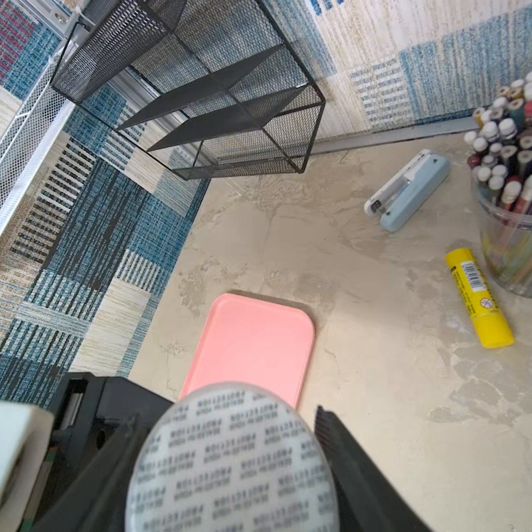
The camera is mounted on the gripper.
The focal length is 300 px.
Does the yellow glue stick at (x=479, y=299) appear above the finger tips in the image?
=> yes
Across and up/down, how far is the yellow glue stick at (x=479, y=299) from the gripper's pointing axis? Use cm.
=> right 25cm / down 8cm
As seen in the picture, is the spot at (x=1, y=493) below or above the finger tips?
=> below
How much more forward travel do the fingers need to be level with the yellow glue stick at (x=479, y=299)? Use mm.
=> roughly 193mm
